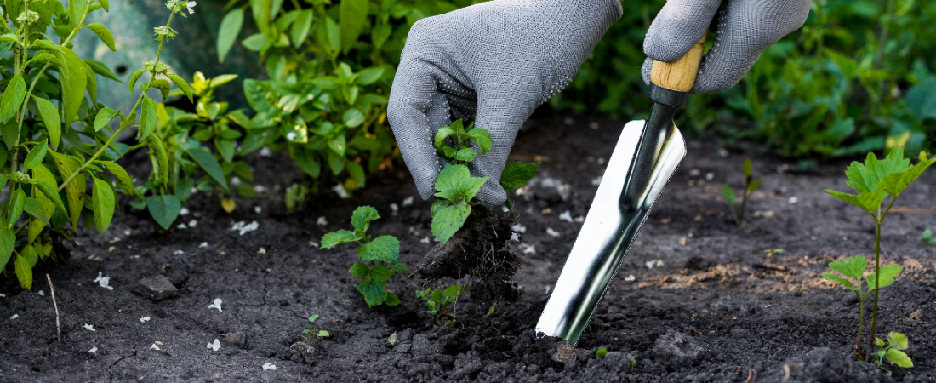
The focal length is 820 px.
### What's the z-distance of the small weed sprout at (371, 258) from the camera? A rough figure will do. Don't use digits.
Sixty-five centimetres.

### Estimate the real-world distance between the small weed sprout at (371, 258) and the seedling at (462, 180). A rough figure will do. Don't use digits.
Eleven centimetres.

### Guess how far the seedling at (462, 180) is from the lens. A rough figure will do. Don't use digits.
Sixty centimetres.

### How far away does the garden trowel sit from the point where this was shot? A rough figure will do. Don't use digits.
Sixty-nine centimetres.

